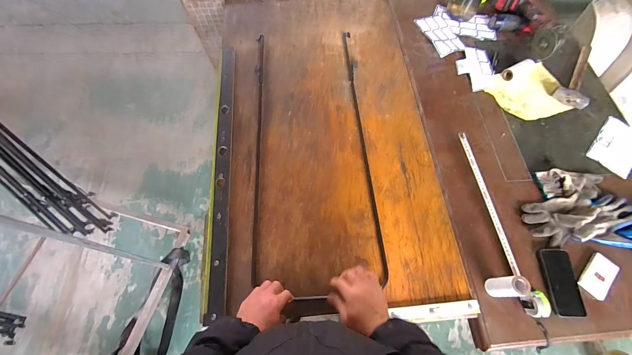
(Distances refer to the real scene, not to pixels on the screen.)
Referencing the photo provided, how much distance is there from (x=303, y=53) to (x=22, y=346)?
5.848 ft

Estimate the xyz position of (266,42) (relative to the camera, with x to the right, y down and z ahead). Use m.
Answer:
(-0.179, -0.488, 1.016)

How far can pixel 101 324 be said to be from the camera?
129.6 cm

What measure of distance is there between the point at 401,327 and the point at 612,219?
69.4 centimetres

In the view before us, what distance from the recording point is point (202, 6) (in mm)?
1145

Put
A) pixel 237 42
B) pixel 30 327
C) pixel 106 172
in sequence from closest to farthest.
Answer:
pixel 237 42
pixel 30 327
pixel 106 172

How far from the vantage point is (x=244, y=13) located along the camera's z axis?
1074mm

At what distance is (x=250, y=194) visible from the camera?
0.778m

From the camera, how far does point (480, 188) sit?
0.772m

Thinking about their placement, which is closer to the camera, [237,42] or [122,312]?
[237,42]

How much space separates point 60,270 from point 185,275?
2.011 feet

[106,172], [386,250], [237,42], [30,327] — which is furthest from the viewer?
[106,172]

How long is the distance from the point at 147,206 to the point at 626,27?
2.227 m

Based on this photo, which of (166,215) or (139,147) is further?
(139,147)

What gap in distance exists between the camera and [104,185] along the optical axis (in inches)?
61.33

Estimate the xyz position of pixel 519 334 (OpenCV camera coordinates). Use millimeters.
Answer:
(476, 368, 658)

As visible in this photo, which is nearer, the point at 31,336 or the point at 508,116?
the point at 508,116

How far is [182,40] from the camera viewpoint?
76.63 inches

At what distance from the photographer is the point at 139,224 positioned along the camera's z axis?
1.471 metres

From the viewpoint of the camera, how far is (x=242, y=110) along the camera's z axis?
0.894 metres

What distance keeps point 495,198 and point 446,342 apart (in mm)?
904

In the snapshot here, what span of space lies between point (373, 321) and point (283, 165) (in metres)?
0.467

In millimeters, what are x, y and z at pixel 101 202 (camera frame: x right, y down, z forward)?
(-1137, 132, 1495)
